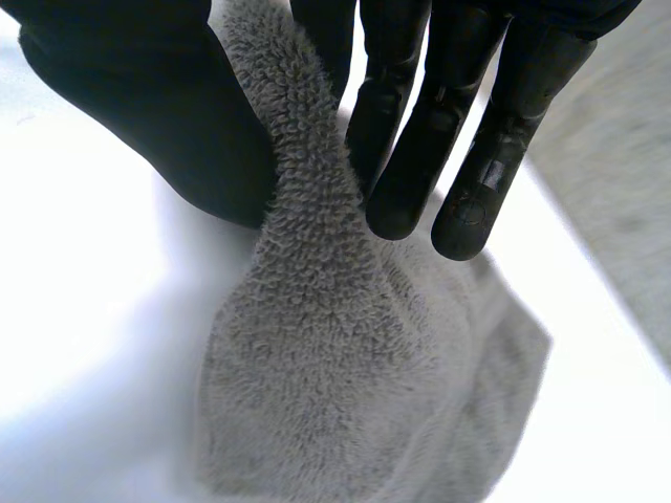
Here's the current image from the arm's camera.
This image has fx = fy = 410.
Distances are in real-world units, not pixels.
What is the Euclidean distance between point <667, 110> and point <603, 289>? Just about 26.1 cm.
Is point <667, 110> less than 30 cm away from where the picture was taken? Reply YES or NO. NO
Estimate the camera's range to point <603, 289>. It's about 62.5 cm away.
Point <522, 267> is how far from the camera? 55.9 cm, roughly.
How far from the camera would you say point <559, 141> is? Maybe 64.0 cm.
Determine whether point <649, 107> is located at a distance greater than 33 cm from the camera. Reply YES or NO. YES
